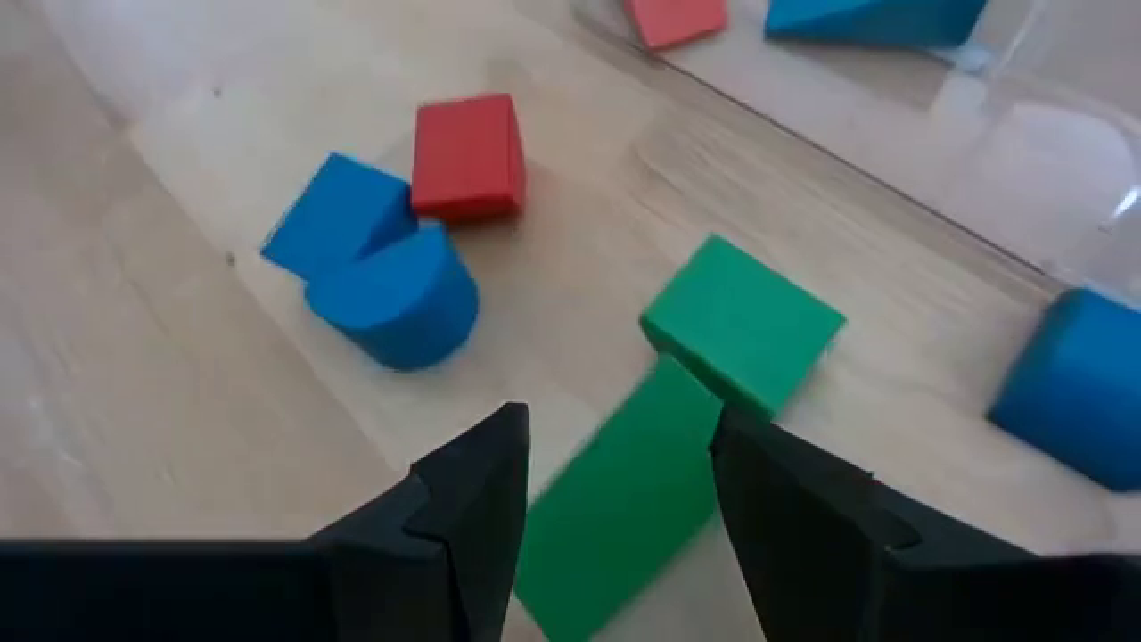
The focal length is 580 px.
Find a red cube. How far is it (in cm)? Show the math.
Position in the image: (467, 159)
Edge pixels: (467, 97), (467, 222)
Size in the image = 222 - 97 = 125 px
Actual size ~ 3.8 cm
Depth = focal length * actual size / size in the image = 580 * 3.8 / 125 = 17.6 cm
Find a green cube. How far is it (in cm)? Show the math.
Position in the image: (740, 329)
Edge pixels: (673, 280), (808, 375)
Size in the image = sqrt((808 - 673)**2 + (375 - 280)**2) = 165 px
Actual size ~ 3.8 cm
Depth = focal length * actual size / size in the image = 580 * 3.8 / 165 = 13.4 cm
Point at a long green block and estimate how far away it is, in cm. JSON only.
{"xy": [623, 482], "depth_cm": 12.8}
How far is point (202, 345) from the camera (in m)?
0.179
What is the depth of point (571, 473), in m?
0.134
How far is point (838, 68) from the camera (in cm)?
18.6
